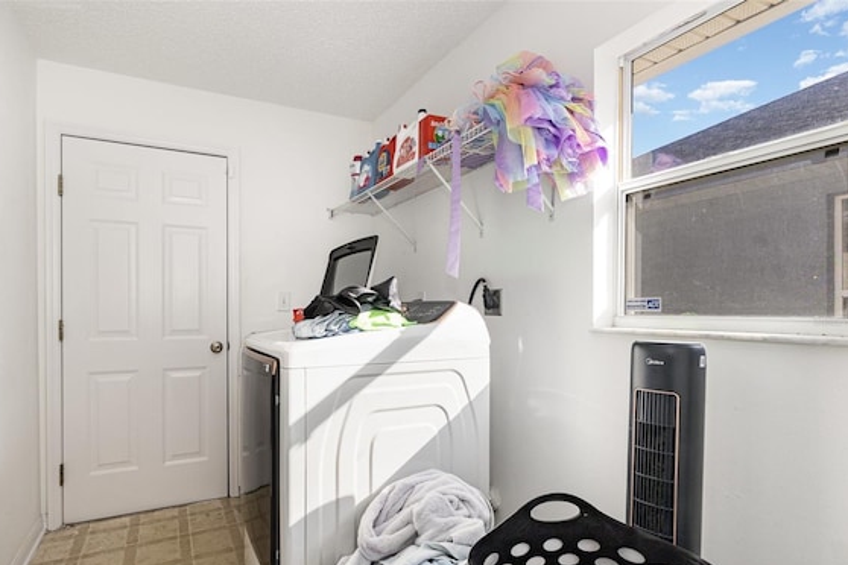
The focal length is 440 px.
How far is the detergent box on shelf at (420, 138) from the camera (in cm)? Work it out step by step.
Edges: (393, 163), (448, 120)
Physical size: about 29.4 cm
Apparent size = sqrt((448 - 393)^2 + (163 - 120)^2) = 70 px
Depth = focal length * physical size / apparent size = 440 * 29.4 / 70 = 184.8 cm
